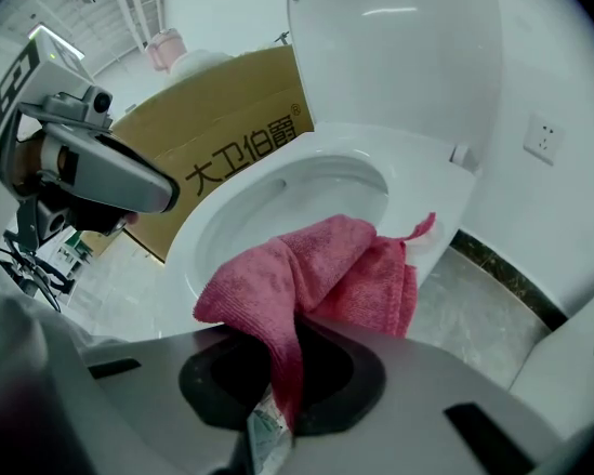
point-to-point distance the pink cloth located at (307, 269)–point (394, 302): 7 centimetres.
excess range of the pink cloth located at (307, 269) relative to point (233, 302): 3 centimetres.
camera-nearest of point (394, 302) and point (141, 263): Point (394, 302).
